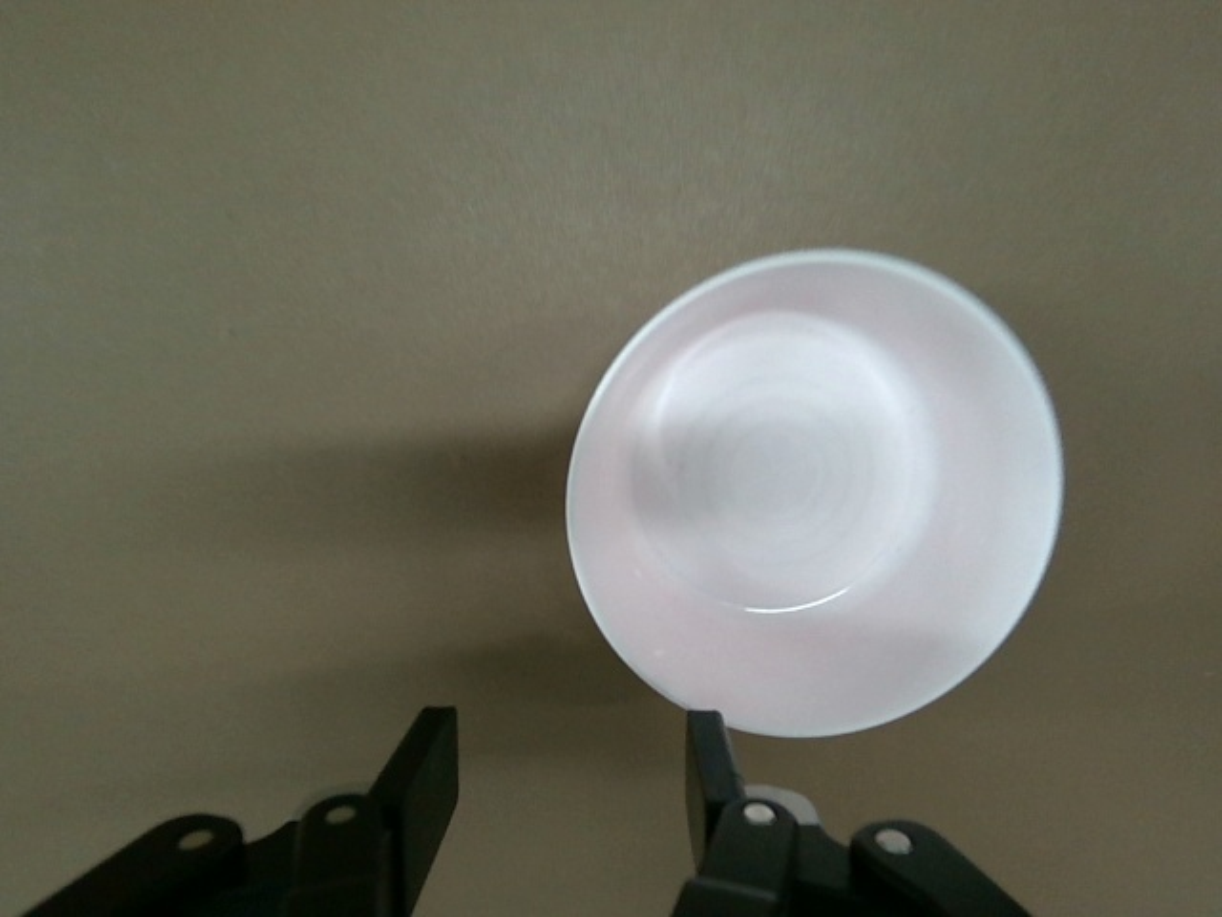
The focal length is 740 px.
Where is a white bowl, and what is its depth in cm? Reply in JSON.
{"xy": [816, 467], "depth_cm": 21.1}
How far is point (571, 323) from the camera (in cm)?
20.8
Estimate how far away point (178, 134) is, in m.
0.20
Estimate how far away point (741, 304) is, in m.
0.20
